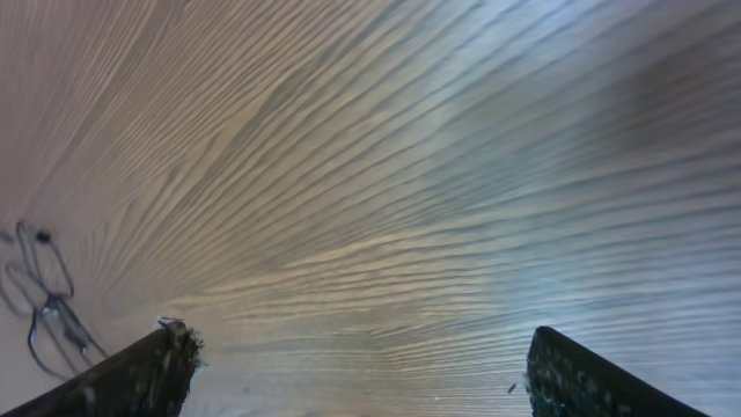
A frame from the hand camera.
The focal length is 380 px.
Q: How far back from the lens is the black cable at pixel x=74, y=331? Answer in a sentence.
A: The black cable at pixel x=74, y=331 lies at roughly 69.3 centimetres from the camera.
